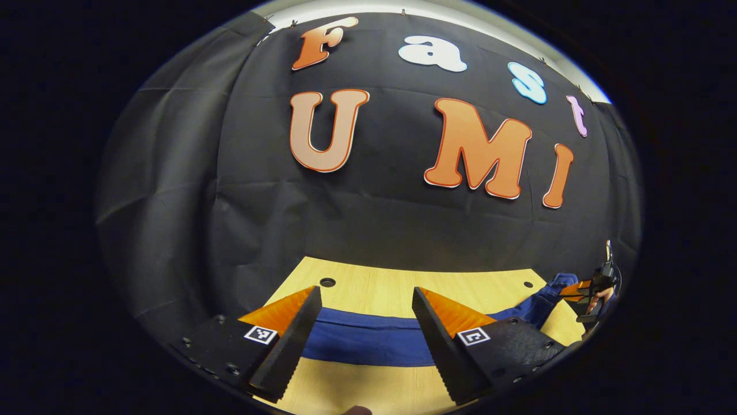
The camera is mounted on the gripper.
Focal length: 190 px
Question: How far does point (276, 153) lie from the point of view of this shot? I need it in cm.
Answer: 48.3 centimeters

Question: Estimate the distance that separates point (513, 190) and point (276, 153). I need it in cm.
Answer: 76.9 centimeters

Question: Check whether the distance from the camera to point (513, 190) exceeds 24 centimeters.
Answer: yes

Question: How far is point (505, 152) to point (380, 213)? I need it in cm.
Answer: 45.2 centimeters

